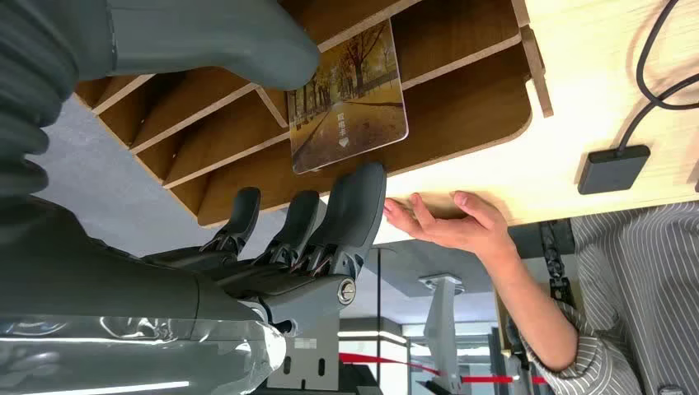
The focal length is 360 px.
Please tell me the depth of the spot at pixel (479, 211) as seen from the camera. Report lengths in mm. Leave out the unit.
371
